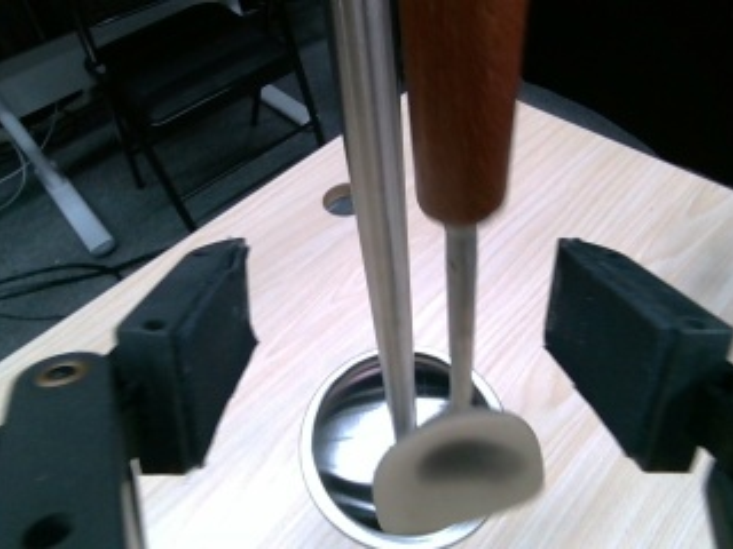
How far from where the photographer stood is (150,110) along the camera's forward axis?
1055 millimetres

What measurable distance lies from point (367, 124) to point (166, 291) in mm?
74

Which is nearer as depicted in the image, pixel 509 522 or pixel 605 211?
pixel 509 522

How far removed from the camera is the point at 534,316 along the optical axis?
40.4 cm

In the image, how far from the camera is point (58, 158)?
1.721 m

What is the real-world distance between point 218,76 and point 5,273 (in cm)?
88.6

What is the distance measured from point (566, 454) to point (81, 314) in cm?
42.3

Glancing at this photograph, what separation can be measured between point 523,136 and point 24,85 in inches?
57.65

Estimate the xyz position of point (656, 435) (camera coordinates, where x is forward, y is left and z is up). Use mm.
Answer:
(79, -46, -26)

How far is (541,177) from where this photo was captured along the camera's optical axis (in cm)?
50.5

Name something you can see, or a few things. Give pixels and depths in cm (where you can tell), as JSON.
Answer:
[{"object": "pole", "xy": [374, 195], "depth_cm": 15.2}, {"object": "handle", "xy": [461, 104]}]

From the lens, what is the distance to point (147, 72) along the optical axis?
44.34 inches

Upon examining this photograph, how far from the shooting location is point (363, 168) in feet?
0.480

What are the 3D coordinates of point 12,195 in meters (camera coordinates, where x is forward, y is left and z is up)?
(1.632, 1.167, 0.260)

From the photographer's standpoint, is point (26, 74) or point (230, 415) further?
point (26, 74)

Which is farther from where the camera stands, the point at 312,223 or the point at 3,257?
the point at 3,257

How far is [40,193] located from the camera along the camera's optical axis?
5.329 feet

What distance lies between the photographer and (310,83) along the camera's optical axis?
6.031 ft
